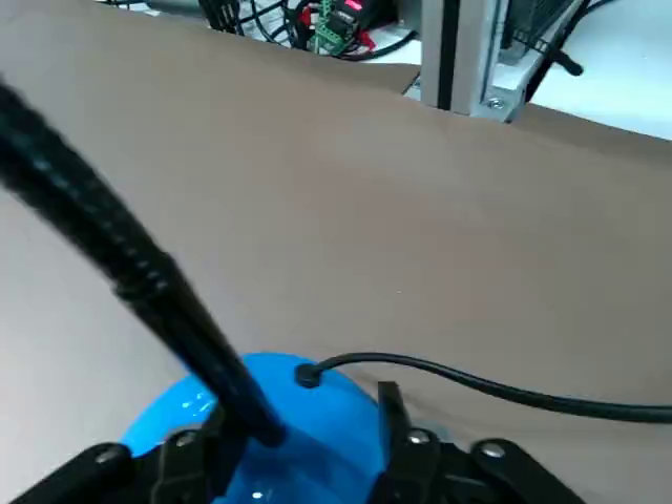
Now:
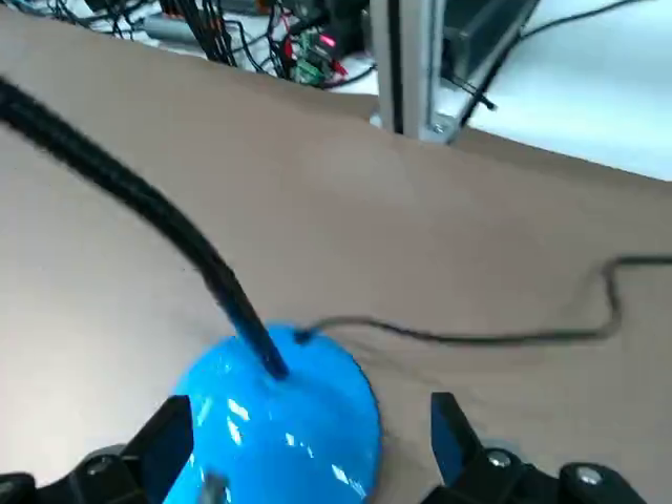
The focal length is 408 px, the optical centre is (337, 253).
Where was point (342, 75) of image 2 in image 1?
[369, 47]
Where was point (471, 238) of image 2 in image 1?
[551, 245]
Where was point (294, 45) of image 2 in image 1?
[313, 14]
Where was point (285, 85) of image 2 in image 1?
[299, 54]
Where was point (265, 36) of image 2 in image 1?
[278, 5]
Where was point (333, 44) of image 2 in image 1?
[360, 8]
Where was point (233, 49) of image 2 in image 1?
[242, 19]
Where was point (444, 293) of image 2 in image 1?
[516, 321]
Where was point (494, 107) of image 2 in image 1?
[577, 70]
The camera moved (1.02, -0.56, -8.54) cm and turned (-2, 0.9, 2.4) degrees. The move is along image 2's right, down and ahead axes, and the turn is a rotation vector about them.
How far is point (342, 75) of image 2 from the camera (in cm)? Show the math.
Same point in image 1: (369, 47)
Lens distortion: small
With the camera's turn undone = (369, 47) rotated by (2, -0.9, -2.4) degrees = (354, 28)
Parallax in y = 28 - 75 = -47 px
Pixels from centre = 28 - 253 = -225 px
Depth = (focal length * move down - pixels from centre * move ahead) / parallax = (408 * (-0.56) - (-225) * (-8.54)) / (-47) = (-228.48 - 1921.5) / (-47) = -2149.98 / (-47) = 45.7 cm
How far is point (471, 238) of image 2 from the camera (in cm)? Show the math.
Same point in image 1: (551, 245)
Lens distortion: small
With the camera's turn undone = (551, 245) rotated by (2, -0.9, -2.4) degrees = (542, 222)
Parallax in x = 542 - 471 = 71 px
Pixels from centre = 542 - 337 = 205 px
Depth = (focal length * move right - pixels from centre * move ahead) / parallax = (408 * 1.02 - 205 * (-8.54)) / 71 = (416.16 - (-1750.7)) / 71 = 2166.86 / 71 = 30.5 cm
